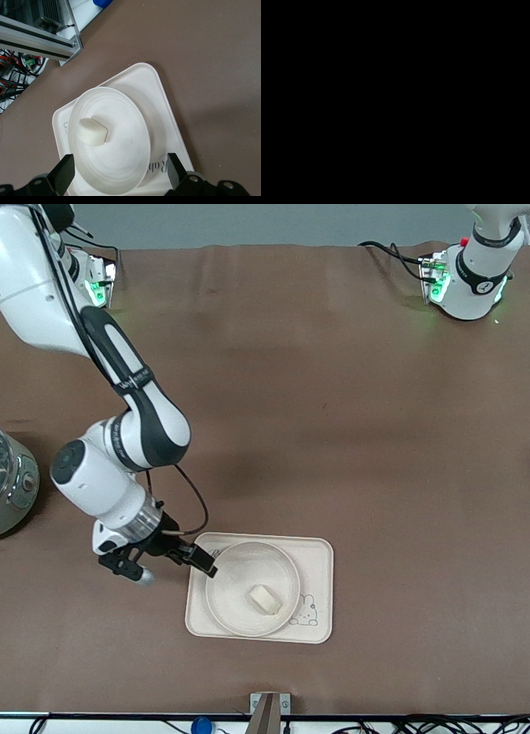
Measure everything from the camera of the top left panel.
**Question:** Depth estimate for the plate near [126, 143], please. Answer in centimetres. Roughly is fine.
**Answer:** 29 centimetres

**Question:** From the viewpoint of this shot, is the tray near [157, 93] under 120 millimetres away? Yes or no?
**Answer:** no

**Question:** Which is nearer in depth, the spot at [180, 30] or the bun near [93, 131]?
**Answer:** the spot at [180, 30]

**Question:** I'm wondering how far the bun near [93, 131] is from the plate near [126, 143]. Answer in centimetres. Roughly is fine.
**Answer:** 6 centimetres

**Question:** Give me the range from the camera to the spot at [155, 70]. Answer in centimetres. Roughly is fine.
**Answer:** 25 centimetres

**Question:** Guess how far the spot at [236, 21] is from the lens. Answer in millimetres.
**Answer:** 202 millimetres

